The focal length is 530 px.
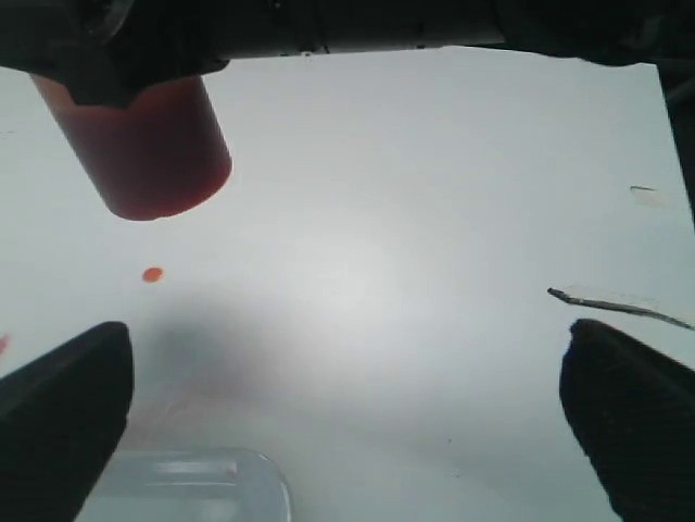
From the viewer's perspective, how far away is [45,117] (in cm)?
49.2

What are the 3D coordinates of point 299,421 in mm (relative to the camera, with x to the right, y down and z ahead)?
(-24, 95, 276)

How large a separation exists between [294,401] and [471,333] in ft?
0.354

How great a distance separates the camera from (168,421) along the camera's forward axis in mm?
279

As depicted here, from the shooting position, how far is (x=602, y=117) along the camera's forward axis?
1.516ft

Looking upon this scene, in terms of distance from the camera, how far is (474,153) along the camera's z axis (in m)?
0.433

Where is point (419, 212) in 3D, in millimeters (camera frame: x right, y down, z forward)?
(53, -17, 385)

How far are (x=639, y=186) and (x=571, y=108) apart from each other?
11.0 centimetres

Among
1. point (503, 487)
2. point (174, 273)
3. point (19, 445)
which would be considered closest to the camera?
point (19, 445)

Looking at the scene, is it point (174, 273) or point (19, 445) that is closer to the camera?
point (19, 445)

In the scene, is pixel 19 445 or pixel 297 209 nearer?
pixel 19 445

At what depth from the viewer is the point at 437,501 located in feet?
0.809

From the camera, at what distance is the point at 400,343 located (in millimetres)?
307

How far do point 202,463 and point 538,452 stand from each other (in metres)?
0.162

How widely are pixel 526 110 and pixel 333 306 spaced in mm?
270

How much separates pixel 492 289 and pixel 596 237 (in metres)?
0.088

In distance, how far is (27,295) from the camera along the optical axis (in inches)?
13.57

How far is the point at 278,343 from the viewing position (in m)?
0.310

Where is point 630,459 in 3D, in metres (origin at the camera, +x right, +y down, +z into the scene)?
(0.046, 0.036, 0.087)

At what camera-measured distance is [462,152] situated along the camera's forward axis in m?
0.433

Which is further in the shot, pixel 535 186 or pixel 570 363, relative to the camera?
pixel 535 186

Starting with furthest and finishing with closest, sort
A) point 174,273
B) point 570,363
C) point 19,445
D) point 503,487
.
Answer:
1. point 174,273
2. point 503,487
3. point 570,363
4. point 19,445

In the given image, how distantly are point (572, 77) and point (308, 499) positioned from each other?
0.444 meters
